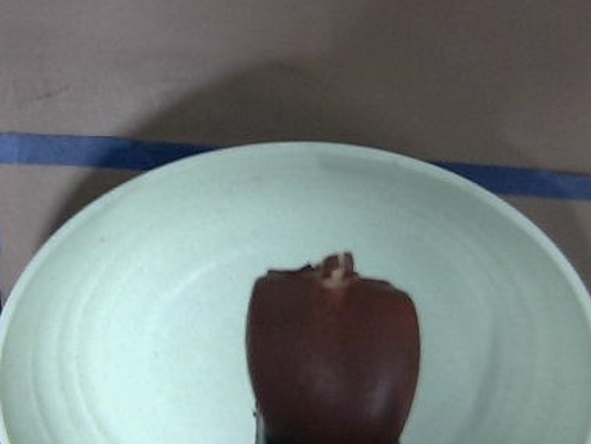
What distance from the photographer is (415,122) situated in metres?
0.219

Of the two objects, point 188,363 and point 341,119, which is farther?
point 188,363

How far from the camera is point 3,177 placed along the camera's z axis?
0.225 metres

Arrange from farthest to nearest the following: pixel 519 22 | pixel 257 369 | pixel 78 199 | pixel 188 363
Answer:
pixel 188 363
pixel 78 199
pixel 519 22
pixel 257 369

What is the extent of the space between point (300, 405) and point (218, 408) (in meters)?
0.132

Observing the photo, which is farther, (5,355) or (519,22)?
(5,355)

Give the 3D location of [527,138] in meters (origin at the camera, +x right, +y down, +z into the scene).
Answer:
(0.071, -0.026, 0.222)

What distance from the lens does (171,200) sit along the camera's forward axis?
0.727ft

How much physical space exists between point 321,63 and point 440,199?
0.053 m

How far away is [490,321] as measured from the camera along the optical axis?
0.249 metres

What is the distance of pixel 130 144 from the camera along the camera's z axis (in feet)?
0.724

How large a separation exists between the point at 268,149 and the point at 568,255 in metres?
0.113

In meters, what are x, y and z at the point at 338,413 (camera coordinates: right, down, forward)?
(0.008, 0.037, 0.144)

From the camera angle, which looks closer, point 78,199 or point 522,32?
point 522,32

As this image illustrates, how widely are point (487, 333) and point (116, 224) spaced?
130 mm

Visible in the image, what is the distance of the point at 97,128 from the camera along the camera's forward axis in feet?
0.716

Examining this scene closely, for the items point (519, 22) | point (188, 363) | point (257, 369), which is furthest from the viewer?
point (188, 363)

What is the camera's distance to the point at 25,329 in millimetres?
231

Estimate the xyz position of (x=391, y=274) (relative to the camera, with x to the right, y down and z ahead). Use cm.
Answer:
(3.2, 1.7, 24.2)

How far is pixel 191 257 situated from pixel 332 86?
0.239 ft

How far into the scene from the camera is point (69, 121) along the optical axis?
0.711 ft

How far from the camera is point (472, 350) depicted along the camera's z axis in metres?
0.257

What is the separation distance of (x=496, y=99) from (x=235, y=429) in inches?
6.00
